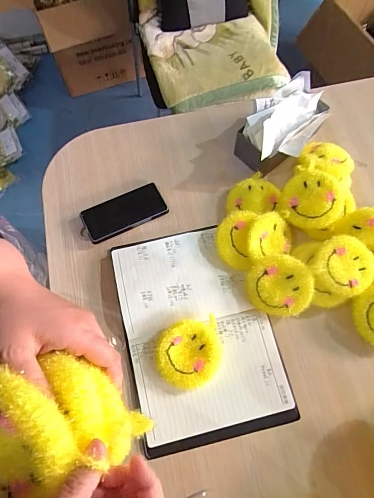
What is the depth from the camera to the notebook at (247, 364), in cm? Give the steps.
Edges: (166, 236), (221, 441)
Actual span parallel to the image plane ≈ 37.4 cm
Span in the image = √((221 − 166)² + (441 − 236)²) = 212 px
Focal length ≈ 350 px
Depth = focal length × actual span / span in the image = 350 × 37.4 / 212 = 61.7 cm
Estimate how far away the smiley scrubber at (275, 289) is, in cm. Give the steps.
Edges: (246, 285), (314, 285)
Actual span parallel to the image plane ≈ 12.0 cm
Span in the image = 314 − 246 = 68 px
Depth = focal length × actual span / span in the image = 350 × 12.0 / 68 = 61.8 cm
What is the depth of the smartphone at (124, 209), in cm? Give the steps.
Edges: (84, 229), (161, 196)
Actual span parallel to the image plane ≈ 16.6 cm
Span in the image = √((161 − 84)² + (229 − 196)²) = 84 px
Depth = focal length × actual span / span in the image = 350 × 16.6 / 84 = 69.2 cm
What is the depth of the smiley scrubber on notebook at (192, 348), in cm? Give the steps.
Edges: (187, 319), (187, 390)
Actual span parallel to the image plane ≈ 12.1 cm
Span in the image = 390 − 319 = 71 px
Depth = focal length × actual span / span in the image = 350 × 12.1 / 71 = 59.6 cm
